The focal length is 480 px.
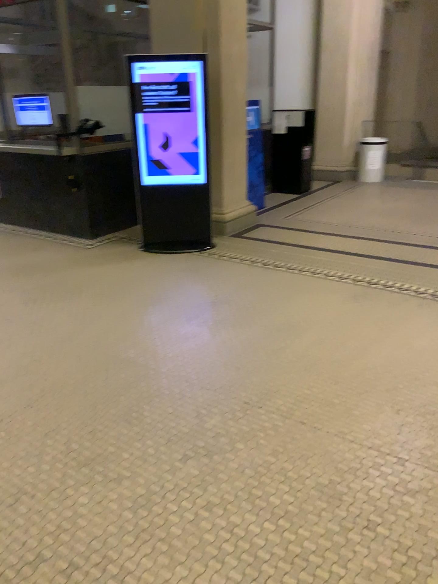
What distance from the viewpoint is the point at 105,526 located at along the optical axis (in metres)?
1.77

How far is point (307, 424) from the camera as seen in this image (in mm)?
2305

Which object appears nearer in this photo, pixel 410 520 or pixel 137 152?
pixel 410 520

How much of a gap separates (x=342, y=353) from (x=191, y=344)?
932 mm

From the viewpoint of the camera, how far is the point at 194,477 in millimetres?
1990

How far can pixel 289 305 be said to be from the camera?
11.8 feet

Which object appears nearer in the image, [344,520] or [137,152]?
[344,520]

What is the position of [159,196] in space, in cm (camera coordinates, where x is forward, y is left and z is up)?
(478, 58, 88)

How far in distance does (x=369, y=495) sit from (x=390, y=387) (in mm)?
818

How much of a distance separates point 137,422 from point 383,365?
1.44 meters

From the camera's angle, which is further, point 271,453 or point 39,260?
point 39,260

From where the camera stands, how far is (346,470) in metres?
2.02

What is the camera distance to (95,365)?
9.40 ft

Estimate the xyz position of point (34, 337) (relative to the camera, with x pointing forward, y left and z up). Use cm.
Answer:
(322, 122, -35)

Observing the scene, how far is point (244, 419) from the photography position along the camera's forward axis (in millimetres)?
2346

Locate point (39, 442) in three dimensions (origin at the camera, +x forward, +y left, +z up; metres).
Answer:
(2.21, 0.82, -0.72)

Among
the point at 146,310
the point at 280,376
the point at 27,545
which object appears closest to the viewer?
the point at 27,545

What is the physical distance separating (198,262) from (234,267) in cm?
37

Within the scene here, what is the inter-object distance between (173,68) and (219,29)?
32.9 inches

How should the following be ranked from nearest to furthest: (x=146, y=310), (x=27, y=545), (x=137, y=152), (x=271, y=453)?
(x=27, y=545)
(x=271, y=453)
(x=146, y=310)
(x=137, y=152)

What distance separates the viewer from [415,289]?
3.84 meters

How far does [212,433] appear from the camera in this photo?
2252 millimetres

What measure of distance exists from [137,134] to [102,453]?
11.2 ft
